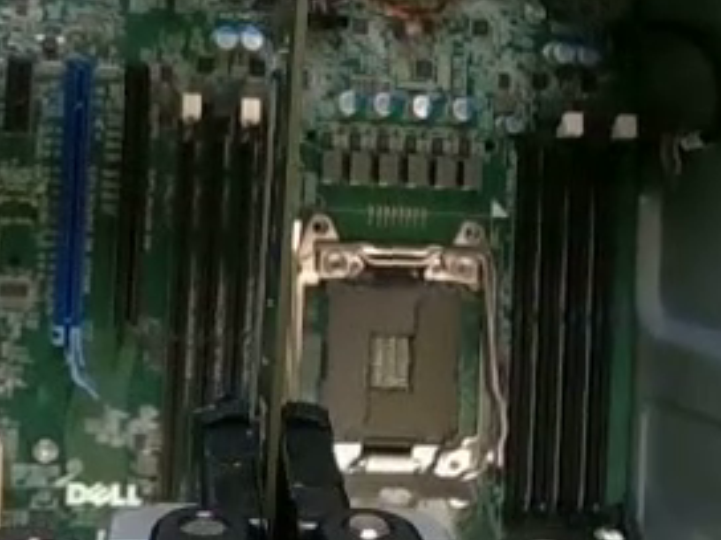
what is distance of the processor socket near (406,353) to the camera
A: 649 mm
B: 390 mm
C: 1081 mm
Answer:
B
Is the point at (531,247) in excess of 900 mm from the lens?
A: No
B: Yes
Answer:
A
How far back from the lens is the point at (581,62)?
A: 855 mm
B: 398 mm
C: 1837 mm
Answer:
B
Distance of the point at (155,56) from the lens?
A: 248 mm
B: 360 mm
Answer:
B
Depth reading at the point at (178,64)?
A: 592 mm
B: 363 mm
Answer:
B
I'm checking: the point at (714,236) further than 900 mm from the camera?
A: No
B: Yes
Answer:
A
